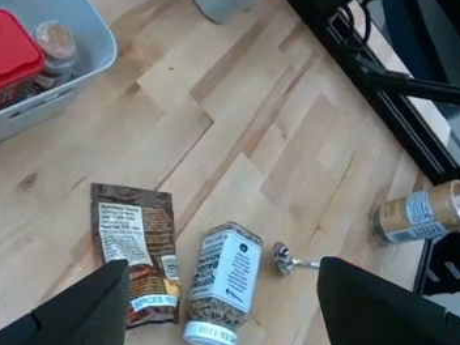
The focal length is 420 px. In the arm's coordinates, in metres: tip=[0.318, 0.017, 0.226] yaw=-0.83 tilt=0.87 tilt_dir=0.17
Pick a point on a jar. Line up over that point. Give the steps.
Jar: at (220, 299)
Where the gripper would land: (21, 326)
Error right in the picture ~ 0.145 m
Error up in the picture ~ 0.024 m
Picture right, in the arm's axes = (cos(yaw), sin(yaw)) = (cos(-0.83), sin(-0.83)) = (0.675, -0.738)
Picture up, in the arm's axes = (-sin(yaw), cos(yaw)) = (0.738, 0.675)
Move = error right * picture right + error up * picture up = 0.145 * (0.675, -0.738) + 0.024 * (0.738, 0.675) = (0.116, -0.091) m
Goal = tip + move = (0.318, 0.017) + (0.116, -0.091) = (0.434, -0.074) m
Length of the move = sqrt(0.116**2 + (-0.091)**2) = 0.147 m
Lined up to begin with (within 0.02 m)? 0.147 >= 0.02, so no
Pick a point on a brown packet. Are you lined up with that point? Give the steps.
Brown packet: at (133, 225)
Where the gripper would land: (21, 326)
Error right in the picture ~ 0.082 m
Error up in the picture ~ 0.088 m
Picture right, in the arm's axes = (cos(yaw), sin(yaw)) = (cos(-0.83), sin(-0.83)) = (0.675, -0.738)
Picture up, in the arm's axes = (-sin(yaw), cos(yaw)) = (0.738, 0.675)
Move = error right * picture right + error up * picture up = 0.082 * (0.675, -0.738) + 0.088 * (0.738, 0.675) = (0.120, -0.001) m
Goal = tip + move = (0.318, 0.017) + (0.120, -0.001) = (0.438, 0.016) m
Length of the move = sqrt(0.120**2 + (-0.001)**2) = 0.120 m
Lined up (within 0.02 m)? 0.120 >= 0.02, so no
